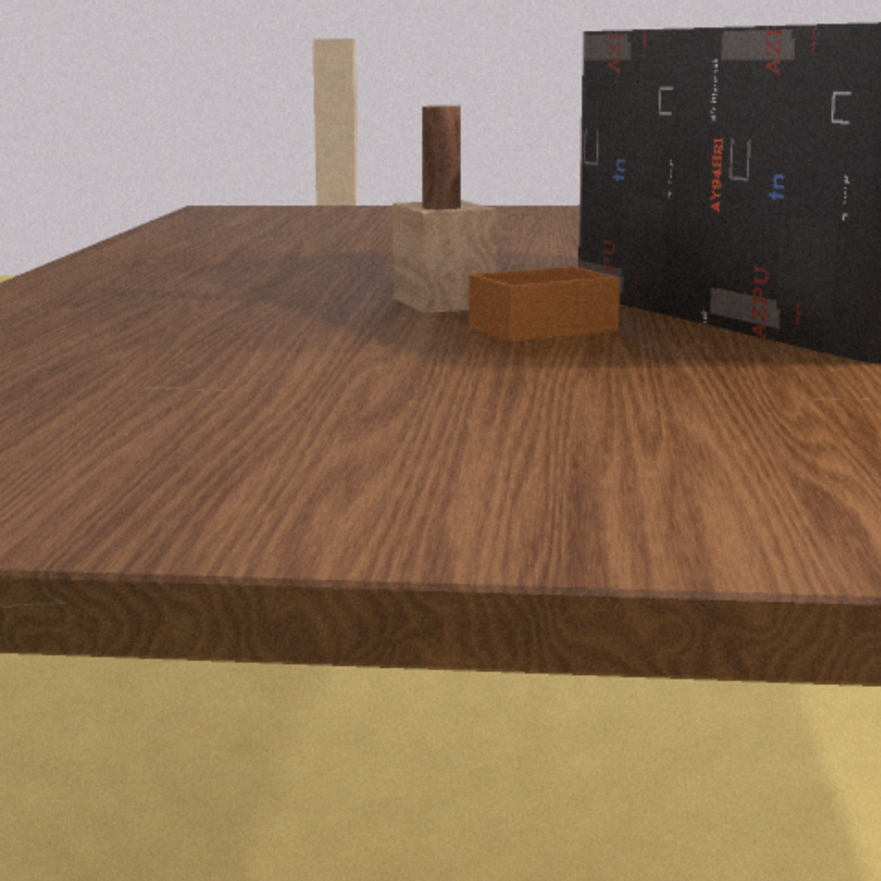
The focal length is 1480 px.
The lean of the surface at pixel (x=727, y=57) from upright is 0°.
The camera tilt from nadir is 75°.
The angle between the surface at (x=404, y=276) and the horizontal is 90°.
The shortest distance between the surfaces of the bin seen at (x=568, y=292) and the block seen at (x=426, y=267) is 5.2 centimetres.
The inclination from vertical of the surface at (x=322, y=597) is 1°.
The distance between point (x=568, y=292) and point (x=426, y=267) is 11.8 centimetres.
